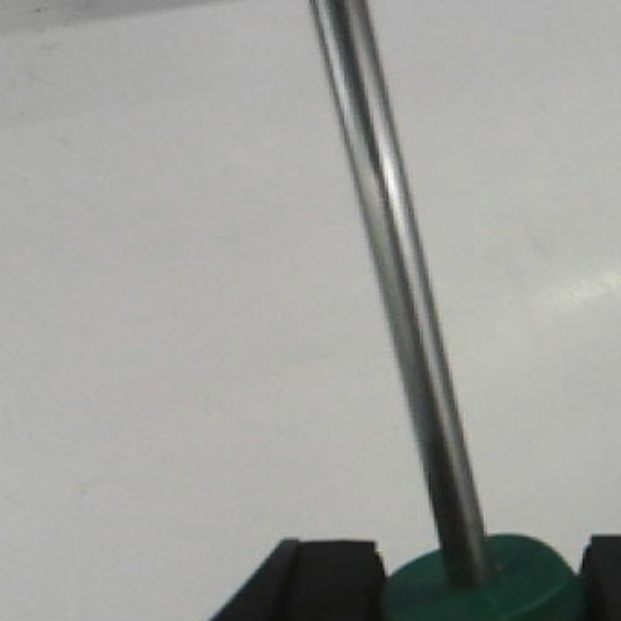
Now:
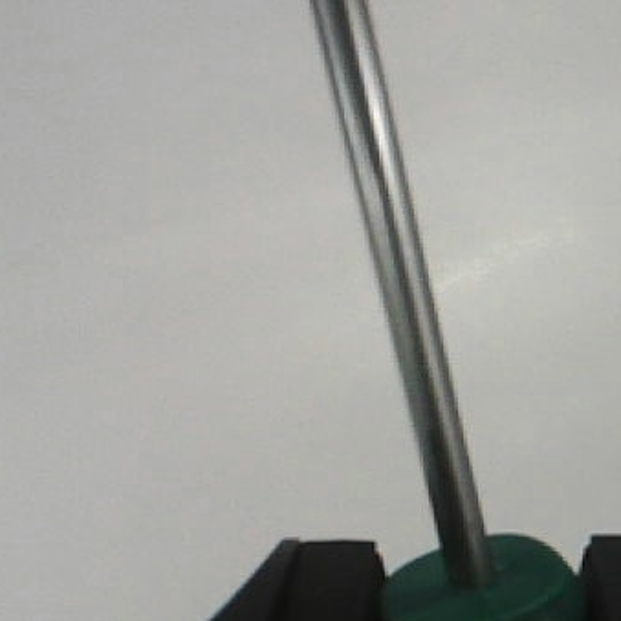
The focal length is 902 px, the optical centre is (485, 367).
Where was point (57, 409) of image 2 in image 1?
[227, 561]
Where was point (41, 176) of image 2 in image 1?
[205, 289]
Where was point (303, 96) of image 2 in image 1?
[467, 205]
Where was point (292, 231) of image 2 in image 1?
[461, 360]
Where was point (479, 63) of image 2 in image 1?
out of view
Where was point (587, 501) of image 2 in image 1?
out of view
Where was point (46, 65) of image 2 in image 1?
[208, 162]
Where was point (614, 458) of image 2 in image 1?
out of view
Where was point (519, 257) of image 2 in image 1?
out of view
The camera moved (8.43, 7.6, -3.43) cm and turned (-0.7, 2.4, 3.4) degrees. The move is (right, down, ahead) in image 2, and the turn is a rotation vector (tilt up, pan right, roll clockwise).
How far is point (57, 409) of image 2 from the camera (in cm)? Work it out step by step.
Match in image 1: (227, 561)
Lens distortion: small
Corrected for the turn = (227, 561) rotated by (0.7, -2.4, -3.4) degrees = (198, 568)
Shift in y = 568 - 409 = 159 px
Pixels from centre = 568 - 367 = 201 px
Depth = (focal length · move down - pixels from centre · move ahead) / shift = (902 · 7.6 - 201 · (-3.43)) / 159 = (6855.2 - (-689.43)) / 159 = 7544.63 / 159 = 47.5 cm
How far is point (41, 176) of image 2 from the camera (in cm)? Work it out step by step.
Match in image 1: (205, 289)
Lens distortion: small
Corrected for the turn = (205, 289) rotated by (0.7, -2.4, -3.4) degrees = (158, 295)
Shift in y = 295 - 176 = 119 px
Pixels from centre = 295 - 367 = -72 px
Depth = (focal length · move down - pixels from centre · move ahead) / shift = (902 · 7.6 - (-72) · (-3.43)) / 119 = (6855.2 - 246.96) / 119 = 6608.24 / 119 = 55.5 cm
